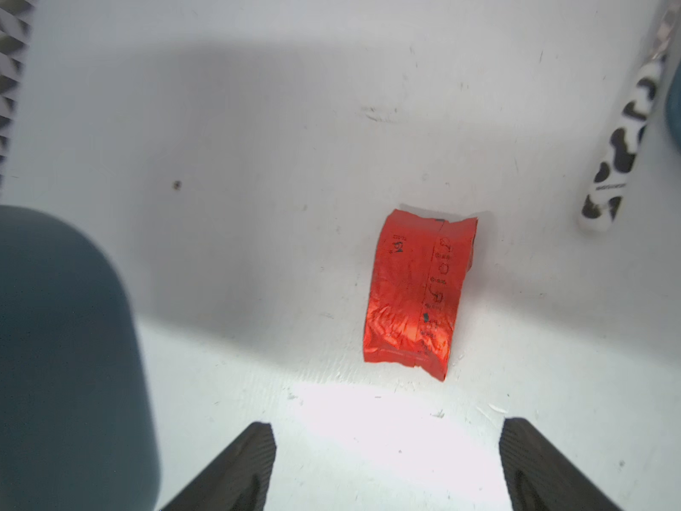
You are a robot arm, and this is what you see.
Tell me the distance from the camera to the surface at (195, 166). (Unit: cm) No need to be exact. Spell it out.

Twenty-seven centimetres.

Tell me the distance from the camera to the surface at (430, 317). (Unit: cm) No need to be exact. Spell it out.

Sixteen centimetres.

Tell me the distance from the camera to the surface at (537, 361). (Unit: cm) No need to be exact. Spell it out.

Fifteen centimetres.

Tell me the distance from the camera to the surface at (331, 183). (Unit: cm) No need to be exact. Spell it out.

Twenty-one centimetres.

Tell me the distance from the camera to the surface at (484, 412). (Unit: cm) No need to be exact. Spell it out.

Sixteen centimetres.

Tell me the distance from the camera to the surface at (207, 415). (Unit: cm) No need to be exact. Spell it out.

Twenty-five centimetres.

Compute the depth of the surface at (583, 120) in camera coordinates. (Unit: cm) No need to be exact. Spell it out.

Fifteen centimetres.

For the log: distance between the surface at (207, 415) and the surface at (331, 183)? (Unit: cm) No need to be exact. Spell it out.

Twenty-one centimetres.

